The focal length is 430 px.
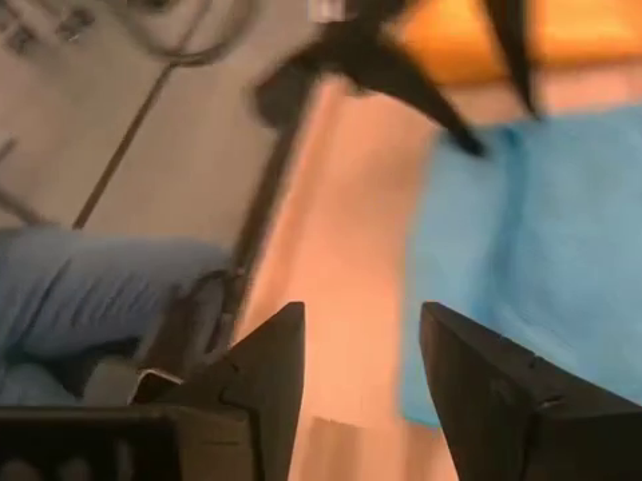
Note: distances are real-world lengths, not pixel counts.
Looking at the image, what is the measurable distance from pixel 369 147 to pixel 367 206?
45mm

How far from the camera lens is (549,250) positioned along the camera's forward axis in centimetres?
19.4

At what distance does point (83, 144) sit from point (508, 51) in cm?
222.6

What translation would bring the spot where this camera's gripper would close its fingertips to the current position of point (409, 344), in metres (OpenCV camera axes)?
(0.030, 0.028, 0.089)

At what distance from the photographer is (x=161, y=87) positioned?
2.038 m

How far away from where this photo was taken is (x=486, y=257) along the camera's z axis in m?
0.203

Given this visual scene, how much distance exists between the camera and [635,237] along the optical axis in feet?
0.599

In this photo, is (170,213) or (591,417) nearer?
(591,417)

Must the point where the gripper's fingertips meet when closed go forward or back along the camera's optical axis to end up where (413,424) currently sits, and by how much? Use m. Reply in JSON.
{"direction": "forward", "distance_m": 0.071}

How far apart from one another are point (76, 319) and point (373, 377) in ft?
1.755

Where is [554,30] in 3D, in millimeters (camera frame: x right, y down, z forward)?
(134, -121, 247)

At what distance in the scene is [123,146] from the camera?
1.879 m

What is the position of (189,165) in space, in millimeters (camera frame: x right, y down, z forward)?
(-494, -283, 1629)

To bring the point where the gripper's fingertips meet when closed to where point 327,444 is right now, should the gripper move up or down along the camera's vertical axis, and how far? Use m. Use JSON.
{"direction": "down", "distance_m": 0.070}

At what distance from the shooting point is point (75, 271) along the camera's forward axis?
606mm

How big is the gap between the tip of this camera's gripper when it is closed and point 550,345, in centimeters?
10.7

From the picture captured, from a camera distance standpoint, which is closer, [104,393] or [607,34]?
[104,393]

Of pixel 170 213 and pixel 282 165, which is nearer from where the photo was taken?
pixel 282 165

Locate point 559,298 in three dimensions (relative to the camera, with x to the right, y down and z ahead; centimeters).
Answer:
(10.0, 2.4, 18.1)

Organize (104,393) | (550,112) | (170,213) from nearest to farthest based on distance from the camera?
(104,393)
(550,112)
(170,213)

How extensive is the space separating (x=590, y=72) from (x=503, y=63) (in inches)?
2.98

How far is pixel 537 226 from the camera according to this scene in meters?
0.201

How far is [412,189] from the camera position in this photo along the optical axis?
0.243 metres

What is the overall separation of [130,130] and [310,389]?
6.584 feet

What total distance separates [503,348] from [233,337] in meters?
0.179

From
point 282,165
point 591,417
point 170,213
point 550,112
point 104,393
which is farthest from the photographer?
point 170,213

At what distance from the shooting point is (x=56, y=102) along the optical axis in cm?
236.8
